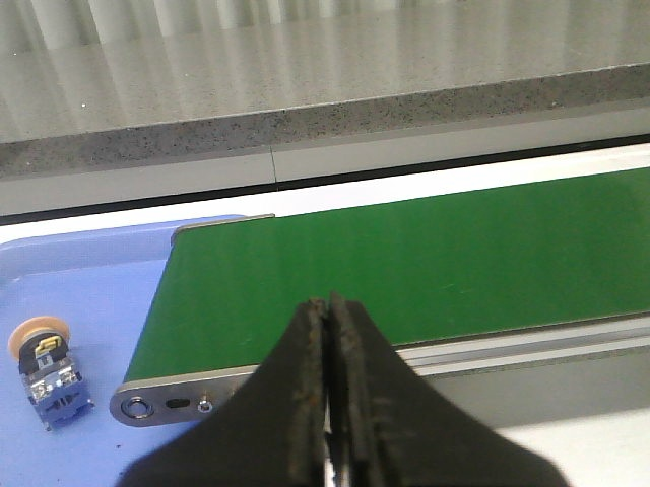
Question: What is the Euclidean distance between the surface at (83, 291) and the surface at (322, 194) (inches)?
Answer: About 9.9 inches.

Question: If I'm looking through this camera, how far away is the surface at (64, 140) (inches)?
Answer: About 20.7 inches.

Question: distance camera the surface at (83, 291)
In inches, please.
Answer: About 17.1 inches.

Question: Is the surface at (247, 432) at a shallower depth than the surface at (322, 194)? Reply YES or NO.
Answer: YES.

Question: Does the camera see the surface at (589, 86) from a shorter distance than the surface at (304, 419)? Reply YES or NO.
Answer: NO.

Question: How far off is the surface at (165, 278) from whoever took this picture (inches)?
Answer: About 12.9 inches.

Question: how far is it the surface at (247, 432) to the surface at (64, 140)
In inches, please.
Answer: About 21.4 inches.

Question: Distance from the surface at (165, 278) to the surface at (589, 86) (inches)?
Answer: About 18.9 inches.

